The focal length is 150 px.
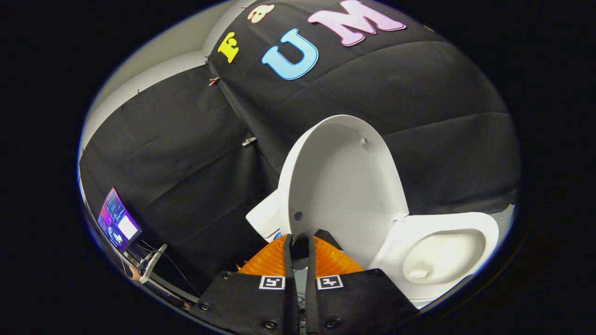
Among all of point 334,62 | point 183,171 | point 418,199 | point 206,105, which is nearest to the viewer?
point 334,62

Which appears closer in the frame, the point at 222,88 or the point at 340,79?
the point at 340,79

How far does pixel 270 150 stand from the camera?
39.61 inches

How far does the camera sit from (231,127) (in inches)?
38.31

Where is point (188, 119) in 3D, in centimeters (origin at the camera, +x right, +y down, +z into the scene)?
(-82.7, -44.4, 80.5)

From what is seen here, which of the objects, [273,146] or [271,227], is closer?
[271,227]

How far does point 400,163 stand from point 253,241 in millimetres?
1035

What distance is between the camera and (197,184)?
79.9 cm

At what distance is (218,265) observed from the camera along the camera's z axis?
75.5 centimetres

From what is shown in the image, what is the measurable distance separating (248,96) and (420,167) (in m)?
1.153

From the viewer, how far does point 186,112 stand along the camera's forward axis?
2.615ft

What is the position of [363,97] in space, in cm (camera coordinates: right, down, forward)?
(24.3, -34.6, 50.6)

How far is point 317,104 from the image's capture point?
65.9 centimetres

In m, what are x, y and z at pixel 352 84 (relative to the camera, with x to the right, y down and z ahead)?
(0.199, -0.410, 0.495)

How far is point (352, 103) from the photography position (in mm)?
554

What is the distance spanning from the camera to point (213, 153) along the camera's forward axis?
0.887m

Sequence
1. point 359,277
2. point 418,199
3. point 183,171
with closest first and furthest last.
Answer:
1. point 359,277
2. point 418,199
3. point 183,171

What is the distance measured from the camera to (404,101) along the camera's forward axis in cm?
40.8

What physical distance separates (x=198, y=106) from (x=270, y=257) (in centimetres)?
127.4

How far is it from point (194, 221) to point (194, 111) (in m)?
0.898

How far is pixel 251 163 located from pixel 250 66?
2.556ft

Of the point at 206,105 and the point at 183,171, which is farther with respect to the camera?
the point at 206,105

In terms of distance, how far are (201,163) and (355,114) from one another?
0.938m
